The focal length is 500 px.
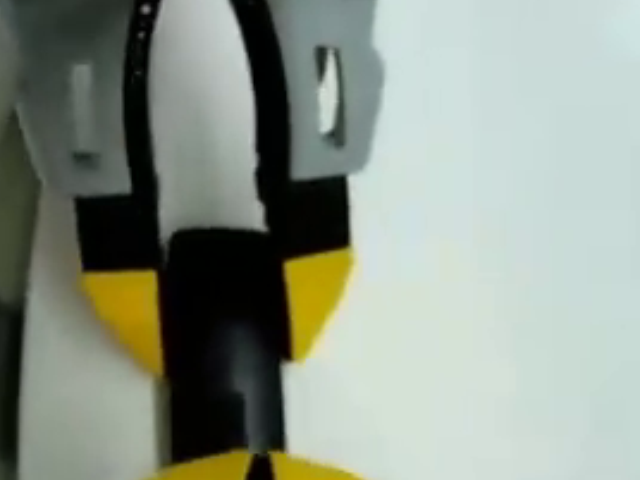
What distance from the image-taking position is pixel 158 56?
0.673 feet

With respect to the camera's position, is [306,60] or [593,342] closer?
[306,60]

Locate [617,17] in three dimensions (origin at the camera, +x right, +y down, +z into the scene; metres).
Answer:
(0.224, -0.155, 0.298)

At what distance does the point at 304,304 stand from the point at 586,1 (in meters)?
0.305

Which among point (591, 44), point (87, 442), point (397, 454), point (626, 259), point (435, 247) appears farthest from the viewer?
point (591, 44)

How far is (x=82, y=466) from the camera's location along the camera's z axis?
5.88 inches

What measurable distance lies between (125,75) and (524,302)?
18.0 cm

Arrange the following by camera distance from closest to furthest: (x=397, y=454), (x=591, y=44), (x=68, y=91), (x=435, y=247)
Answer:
(x=68, y=91), (x=397, y=454), (x=435, y=247), (x=591, y=44)

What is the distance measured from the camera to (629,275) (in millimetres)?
226

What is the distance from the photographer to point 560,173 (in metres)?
0.234

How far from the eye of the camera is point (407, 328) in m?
0.193

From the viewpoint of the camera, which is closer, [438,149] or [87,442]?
[87,442]

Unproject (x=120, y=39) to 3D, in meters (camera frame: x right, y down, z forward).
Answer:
(-0.046, -0.047, 0.104)

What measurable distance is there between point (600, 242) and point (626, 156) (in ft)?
0.213

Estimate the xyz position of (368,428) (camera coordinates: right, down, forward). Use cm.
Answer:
(1.9, 7.0, 17.8)

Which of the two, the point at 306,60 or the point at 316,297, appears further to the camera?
the point at 316,297

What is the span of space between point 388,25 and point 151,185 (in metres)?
0.166

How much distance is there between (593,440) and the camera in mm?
195

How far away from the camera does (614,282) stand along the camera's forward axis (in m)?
0.222

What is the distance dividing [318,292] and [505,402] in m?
0.101

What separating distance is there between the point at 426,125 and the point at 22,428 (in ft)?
0.685

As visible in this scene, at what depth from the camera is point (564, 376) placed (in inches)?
7.93

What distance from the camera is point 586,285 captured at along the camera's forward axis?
218mm
